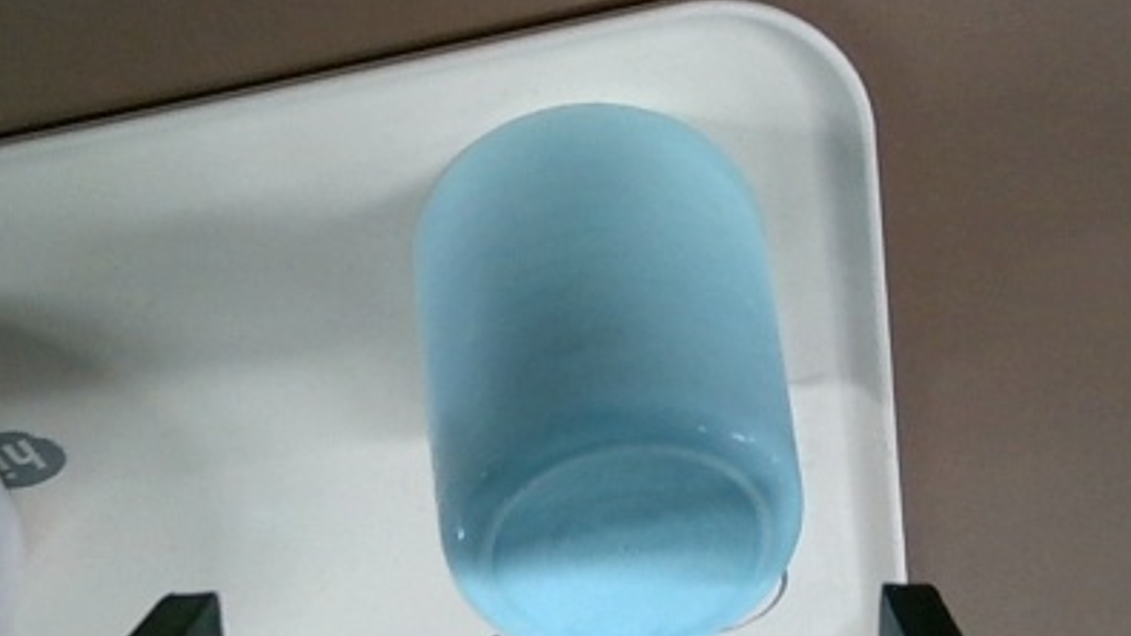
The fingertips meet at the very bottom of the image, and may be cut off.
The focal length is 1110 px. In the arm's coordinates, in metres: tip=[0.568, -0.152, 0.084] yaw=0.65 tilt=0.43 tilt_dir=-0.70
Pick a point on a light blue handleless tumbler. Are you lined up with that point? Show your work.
Light blue handleless tumbler: at (608, 399)
Where the gripper would land: (556, 589)
Gap right in the image ≈ 0.009 m
Gap up in the image ≈ 0.031 m
Image right, in the arm's axes = (cos(yaw), sin(yaw)) = (cos(0.65), sin(0.65)) = (0.796, 0.605)
Image up, in the arm's axes = (-sin(yaw), cos(yaw)) = (-0.605, 0.796)
Move = gap right × image right + gap up × image up = 0.009 × (0.796, 0.605) + 0.031 × (-0.605, 0.796) = (-0.012, 0.030) m
Target = tip + move = (0.568, -0.152) + (-0.012, 0.030) = (0.556, -0.122) m
Distance to move = √((-0.012)² + 0.030²) = 0.032 m
Lined up (within 0.02 m)? 0.032 ≥ 0.02, so no
